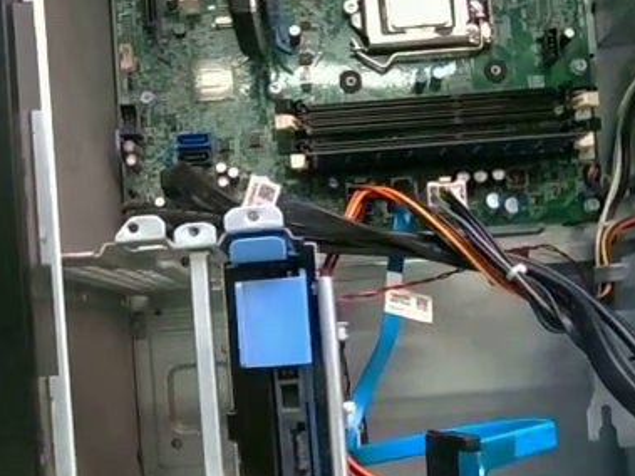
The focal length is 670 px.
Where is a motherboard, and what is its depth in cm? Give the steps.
Location: (327, 57)
Edges: (119, 72), (590, 72)
Size in the image = 590 - 119 = 471 px
Real size ≈ 24.1 cm
Distance from the camera = focal length * real size / size in the image = 670 * 24.1 / 471 = 34.3 cm
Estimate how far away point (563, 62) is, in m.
0.339
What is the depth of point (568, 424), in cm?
35.5
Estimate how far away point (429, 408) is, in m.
0.355
